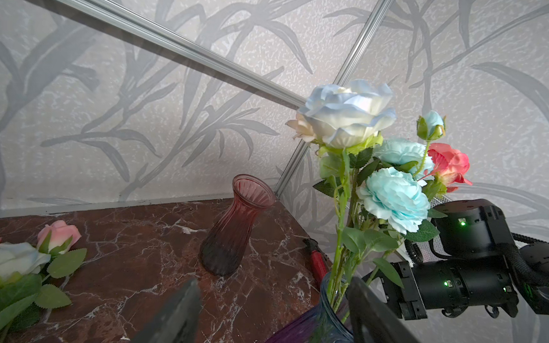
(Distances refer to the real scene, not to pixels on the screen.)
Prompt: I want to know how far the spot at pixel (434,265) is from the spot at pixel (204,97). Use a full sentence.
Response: A string stretched from the spot at pixel (434,265) to the spot at pixel (204,97) would measure 560 mm.

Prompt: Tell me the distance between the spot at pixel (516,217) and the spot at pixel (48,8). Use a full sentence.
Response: The spot at pixel (48,8) lies at a distance from the spot at pixel (516,217) of about 1008 mm.

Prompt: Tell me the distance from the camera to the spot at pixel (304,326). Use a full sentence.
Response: From where the picture was taken, the spot at pixel (304,326) is about 330 mm away.

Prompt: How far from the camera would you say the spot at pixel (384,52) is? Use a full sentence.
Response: In this image, the depth of the spot at pixel (384,52) is roughly 721 mm.

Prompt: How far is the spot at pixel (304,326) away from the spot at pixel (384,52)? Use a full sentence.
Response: A straight line from the spot at pixel (304,326) to the spot at pixel (384,52) would be 792 mm long.

